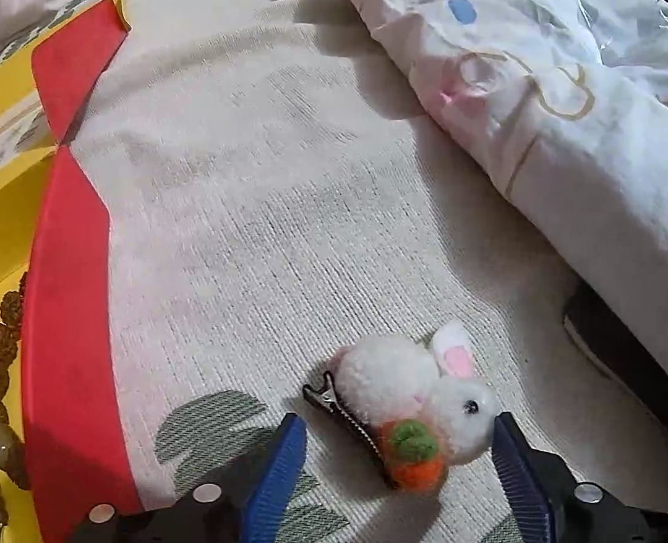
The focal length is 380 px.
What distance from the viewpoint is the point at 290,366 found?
0.453 ft

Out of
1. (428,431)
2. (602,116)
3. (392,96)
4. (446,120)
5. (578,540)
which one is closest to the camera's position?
(578,540)

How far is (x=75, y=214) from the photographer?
0.459 ft

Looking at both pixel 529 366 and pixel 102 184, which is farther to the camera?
pixel 102 184

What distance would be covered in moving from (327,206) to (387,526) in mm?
132

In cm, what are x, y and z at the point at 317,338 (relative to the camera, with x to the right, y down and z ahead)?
(-0.6, 2.5, 14.4)

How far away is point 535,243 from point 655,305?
0.07m

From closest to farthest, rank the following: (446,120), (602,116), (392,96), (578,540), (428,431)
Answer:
(578,540), (428,431), (602,116), (446,120), (392,96)

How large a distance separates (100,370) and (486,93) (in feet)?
0.66

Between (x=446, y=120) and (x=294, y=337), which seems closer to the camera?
(x=294, y=337)

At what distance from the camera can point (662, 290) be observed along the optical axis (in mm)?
101

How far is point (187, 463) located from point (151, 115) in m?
0.20

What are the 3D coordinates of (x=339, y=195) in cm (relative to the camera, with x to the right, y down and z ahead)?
(0.2, -3.5, 17.3)

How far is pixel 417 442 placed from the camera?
97 mm

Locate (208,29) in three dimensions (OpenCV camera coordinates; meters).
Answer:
(-0.107, -0.195, 0.251)

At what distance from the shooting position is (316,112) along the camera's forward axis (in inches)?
7.93

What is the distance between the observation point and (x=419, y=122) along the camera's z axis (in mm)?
189

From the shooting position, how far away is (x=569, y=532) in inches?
2.08

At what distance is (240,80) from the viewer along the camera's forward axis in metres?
0.22

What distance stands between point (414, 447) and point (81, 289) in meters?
0.14

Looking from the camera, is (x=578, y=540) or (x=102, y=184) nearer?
(x=578, y=540)

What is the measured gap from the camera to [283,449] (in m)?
0.09

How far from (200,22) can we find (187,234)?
0.775 feet
